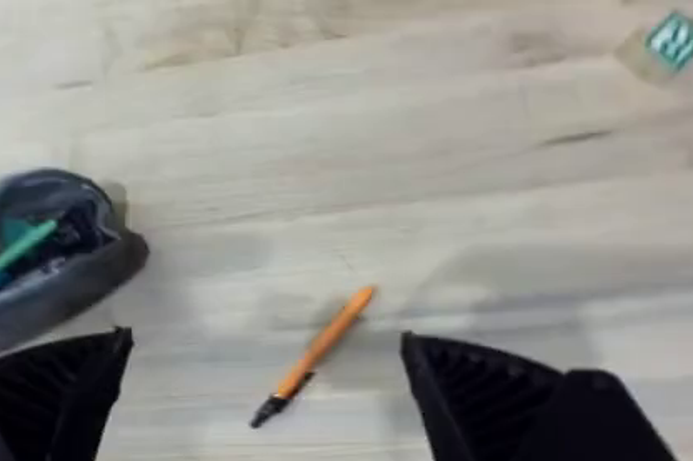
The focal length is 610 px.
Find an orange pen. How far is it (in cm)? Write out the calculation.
Pixel: (353, 308)
Edge pixels: (257, 426), (368, 287)
Size in the image = sqrt((368 - 257)**2 + (426 - 287)**2) = 178 px
Physical size ~ 14.1 cm
Depth = focal length * physical size / size in the image = 610 * 14.1 / 178 = 48.3 cm
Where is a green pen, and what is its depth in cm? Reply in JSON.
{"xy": [35, 235], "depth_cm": 48.7}
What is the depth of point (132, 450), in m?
0.52
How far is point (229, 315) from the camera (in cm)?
49.8
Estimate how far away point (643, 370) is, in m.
0.43
